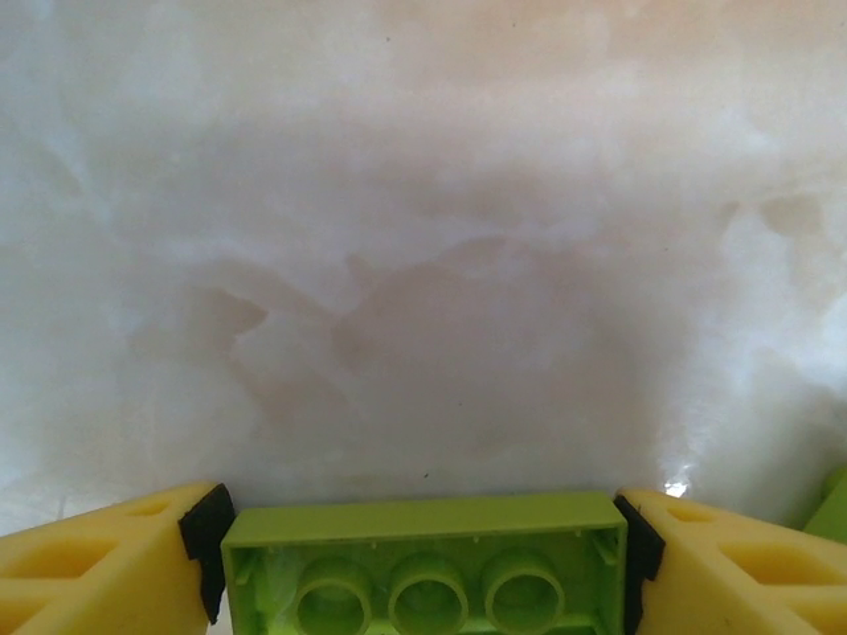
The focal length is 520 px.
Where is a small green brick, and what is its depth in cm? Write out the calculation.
Position in the image: (510, 565)
Edges: (225, 563), (624, 563)
Size in pixels = 624 − 225 = 399 px
Real size ≈ 6.4 cm
Distance = focal length × real size ÷ size in pixels = 520 × 6.4 ÷ 399 = 8.3 cm
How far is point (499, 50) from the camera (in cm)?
8.1
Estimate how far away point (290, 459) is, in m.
0.093
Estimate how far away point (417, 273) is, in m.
0.088
